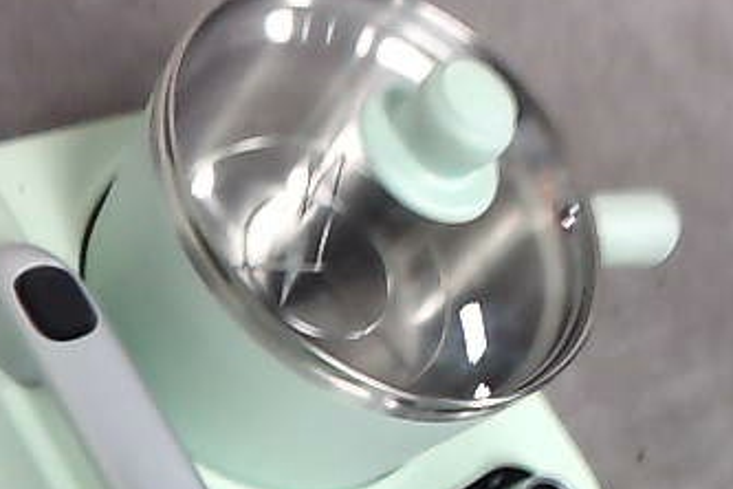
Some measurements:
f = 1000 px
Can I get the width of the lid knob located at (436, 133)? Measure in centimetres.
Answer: Approx. 4.3 centimetres
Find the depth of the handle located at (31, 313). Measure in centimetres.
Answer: Approx. 26.1 centimetres
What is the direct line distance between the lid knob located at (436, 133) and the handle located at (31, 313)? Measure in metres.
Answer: Approx. 0.121 metres
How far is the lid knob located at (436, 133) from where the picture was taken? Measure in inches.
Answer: Approx. 11.1 inches
